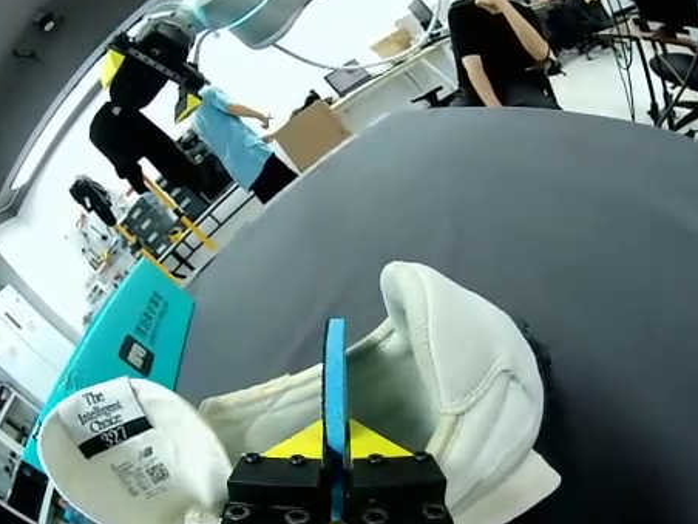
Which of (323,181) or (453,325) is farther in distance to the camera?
(323,181)

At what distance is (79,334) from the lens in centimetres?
236.0

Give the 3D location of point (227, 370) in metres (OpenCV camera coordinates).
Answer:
(-0.146, 0.128, 0.359)

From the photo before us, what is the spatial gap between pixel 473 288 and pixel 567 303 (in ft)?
0.248

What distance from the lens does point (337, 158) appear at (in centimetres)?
79.1

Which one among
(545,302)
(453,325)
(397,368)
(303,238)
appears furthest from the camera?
(303,238)

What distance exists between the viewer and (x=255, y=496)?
63mm

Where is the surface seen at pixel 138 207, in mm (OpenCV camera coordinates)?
(-1779, -509, 2342)

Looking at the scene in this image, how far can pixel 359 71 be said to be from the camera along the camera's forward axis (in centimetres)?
263.0

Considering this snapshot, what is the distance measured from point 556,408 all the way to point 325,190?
0.573m

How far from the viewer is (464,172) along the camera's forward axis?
369 mm

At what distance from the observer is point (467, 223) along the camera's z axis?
0.294 meters

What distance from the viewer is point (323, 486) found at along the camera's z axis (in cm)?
6.9

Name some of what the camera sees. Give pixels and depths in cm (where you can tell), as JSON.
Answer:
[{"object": "tongue", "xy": [133, 452]}, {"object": "insole", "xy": [334, 368], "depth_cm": 10.7}]

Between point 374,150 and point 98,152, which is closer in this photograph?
point 374,150

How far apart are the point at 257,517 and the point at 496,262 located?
0.764ft

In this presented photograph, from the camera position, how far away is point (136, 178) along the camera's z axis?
5.462 ft

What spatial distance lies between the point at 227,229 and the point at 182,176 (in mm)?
982
